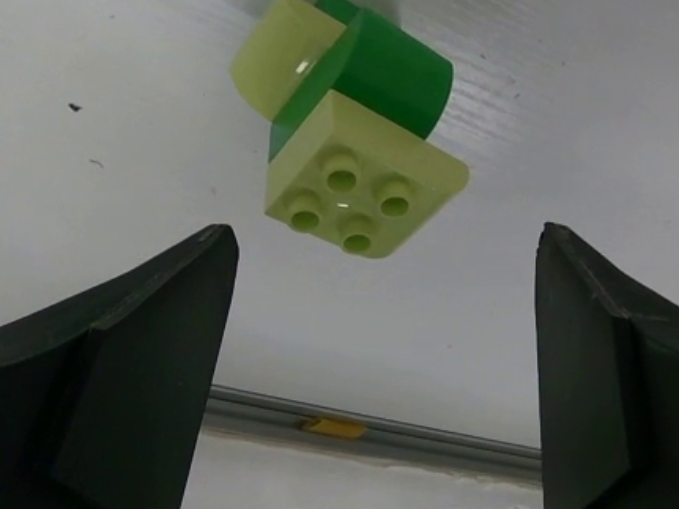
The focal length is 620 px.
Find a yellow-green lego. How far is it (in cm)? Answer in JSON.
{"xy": [356, 182], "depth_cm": 14.7}
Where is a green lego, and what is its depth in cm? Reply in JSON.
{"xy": [377, 63], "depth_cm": 15.8}
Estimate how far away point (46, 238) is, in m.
0.261
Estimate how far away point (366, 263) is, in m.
0.291
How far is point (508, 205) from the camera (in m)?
0.273
